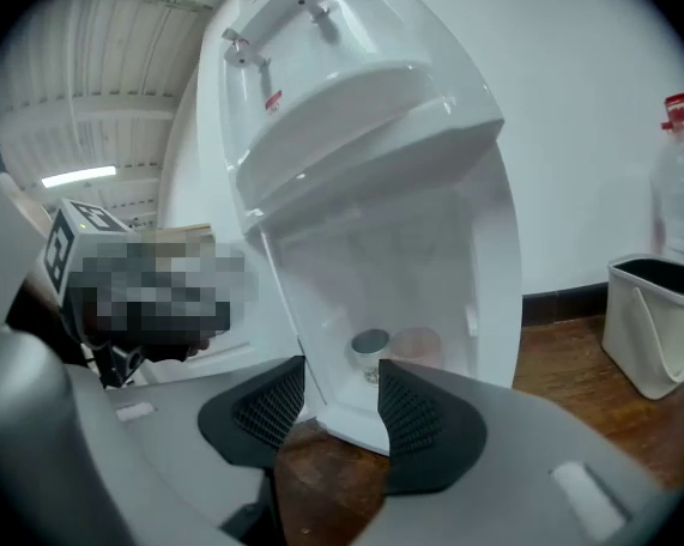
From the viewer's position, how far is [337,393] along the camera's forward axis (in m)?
0.322

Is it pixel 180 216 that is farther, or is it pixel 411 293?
pixel 180 216

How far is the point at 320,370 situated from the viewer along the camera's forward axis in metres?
0.302

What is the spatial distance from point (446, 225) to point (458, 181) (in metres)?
0.172

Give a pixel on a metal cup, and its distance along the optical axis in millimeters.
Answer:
(370,345), 342 millimeters

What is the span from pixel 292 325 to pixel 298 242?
13.6cm

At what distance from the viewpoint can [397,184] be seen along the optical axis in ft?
0.506

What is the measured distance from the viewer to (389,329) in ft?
1.310

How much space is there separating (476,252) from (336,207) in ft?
0.483

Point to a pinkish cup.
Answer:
[416, 345]

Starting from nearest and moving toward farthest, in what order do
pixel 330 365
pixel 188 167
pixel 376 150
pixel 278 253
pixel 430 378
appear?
pixel 430 378
pixel 376 150
pixel 278 253
pixel 330 365
pixel 188 167

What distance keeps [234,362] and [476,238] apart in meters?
0.404

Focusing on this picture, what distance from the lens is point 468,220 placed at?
132 mm

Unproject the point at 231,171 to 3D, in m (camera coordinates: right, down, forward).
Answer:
(-0.163, -0.149, 0.223)

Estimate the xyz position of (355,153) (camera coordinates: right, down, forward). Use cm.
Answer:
(1.0, -8.9, 12.0)

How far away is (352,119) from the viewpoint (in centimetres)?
10.3

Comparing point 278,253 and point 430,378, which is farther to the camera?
point 278,253

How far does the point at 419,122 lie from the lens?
0.091m

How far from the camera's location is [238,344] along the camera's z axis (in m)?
0.289
